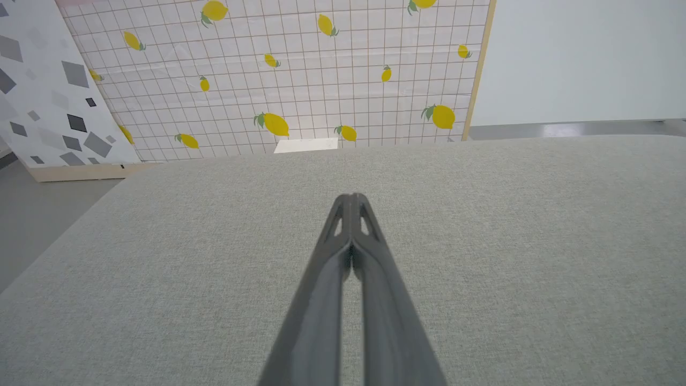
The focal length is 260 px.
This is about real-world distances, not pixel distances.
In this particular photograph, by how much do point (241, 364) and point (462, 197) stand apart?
0.279 meters

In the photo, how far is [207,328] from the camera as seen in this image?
0.213m

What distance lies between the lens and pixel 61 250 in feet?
1.016

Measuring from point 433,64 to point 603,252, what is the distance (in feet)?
2.395

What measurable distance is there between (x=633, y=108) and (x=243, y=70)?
158.5cm

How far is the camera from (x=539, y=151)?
0.400 meters

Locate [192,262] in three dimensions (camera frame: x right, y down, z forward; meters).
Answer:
(-0.154, 0.082, 0.268)

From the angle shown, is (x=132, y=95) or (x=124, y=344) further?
(x=132, y=95)

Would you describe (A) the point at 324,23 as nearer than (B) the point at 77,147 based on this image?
Yes

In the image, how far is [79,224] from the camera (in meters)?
0.356

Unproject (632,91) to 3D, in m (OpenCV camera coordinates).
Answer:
(1.208, -0.380, 1.016)

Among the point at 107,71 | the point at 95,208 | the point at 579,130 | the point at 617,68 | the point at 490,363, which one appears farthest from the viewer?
the point at 579,130

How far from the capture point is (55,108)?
35.69 inches

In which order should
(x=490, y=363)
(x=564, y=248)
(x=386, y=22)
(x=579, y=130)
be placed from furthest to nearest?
(x=579, y=130), (x=386, y=22), (x=564, y=248), (x=490, y=363)

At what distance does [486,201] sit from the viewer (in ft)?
1.005

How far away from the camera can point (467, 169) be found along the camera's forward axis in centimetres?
36.6

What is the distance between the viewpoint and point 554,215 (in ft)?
0.922

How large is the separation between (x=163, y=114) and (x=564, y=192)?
1132 mm

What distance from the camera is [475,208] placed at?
0.298 m

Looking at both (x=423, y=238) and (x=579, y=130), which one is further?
(x=579, y=130)

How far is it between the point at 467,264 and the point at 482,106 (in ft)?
3.341

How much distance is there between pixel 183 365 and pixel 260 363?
2.36 inches

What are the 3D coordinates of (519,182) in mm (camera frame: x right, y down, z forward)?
(229, -1, 332)
